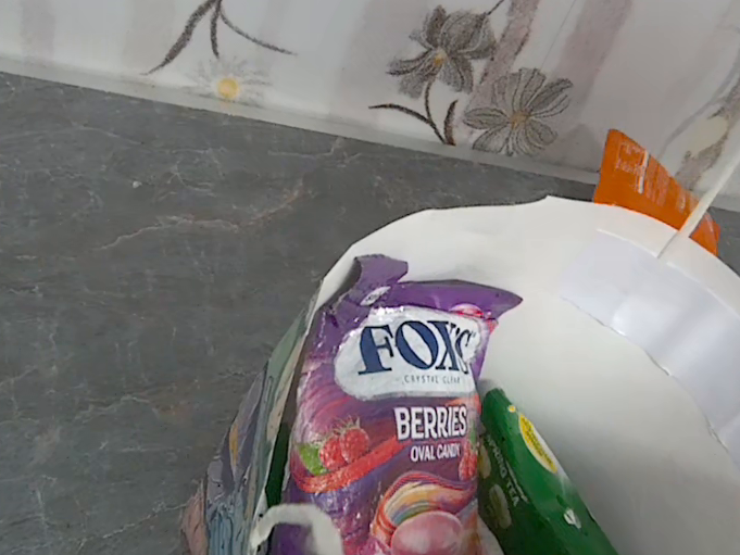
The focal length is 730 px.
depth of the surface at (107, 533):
0.420 m
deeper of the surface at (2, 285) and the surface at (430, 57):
the surface at (430, 57)
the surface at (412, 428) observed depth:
0.266 m
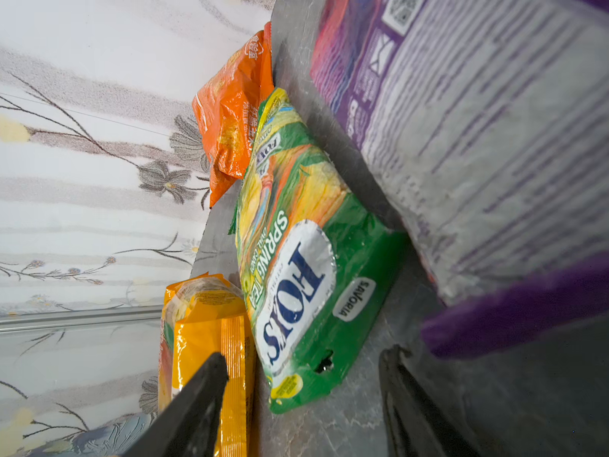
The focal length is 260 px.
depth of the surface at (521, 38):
0.048 m
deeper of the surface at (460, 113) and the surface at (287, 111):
the surface at (287, 111)
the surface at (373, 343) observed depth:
0.117 m
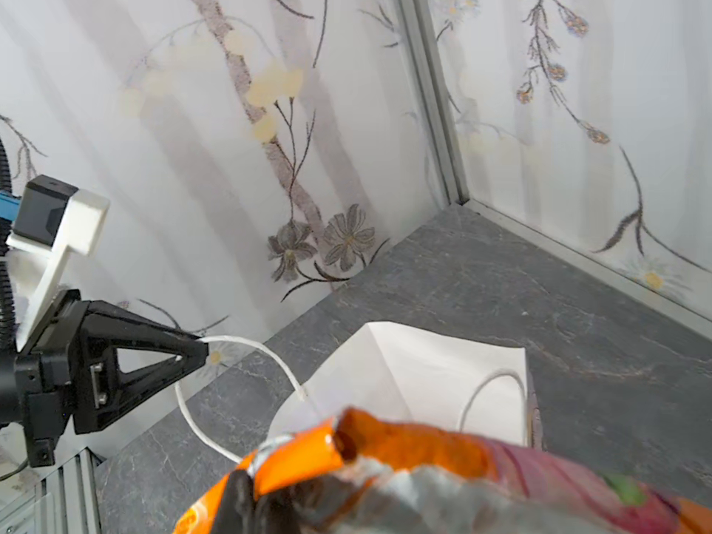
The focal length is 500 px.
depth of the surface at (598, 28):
0.552 m
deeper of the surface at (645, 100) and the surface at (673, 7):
the surface at (645, 100)
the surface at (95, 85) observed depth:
0.531 m
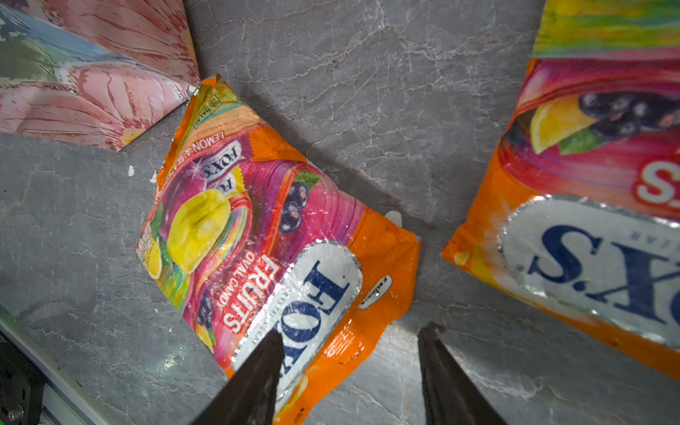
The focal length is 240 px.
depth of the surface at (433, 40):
0.120 m
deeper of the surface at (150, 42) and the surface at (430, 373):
the surface at (150, 42)
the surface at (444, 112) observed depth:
0.119 m
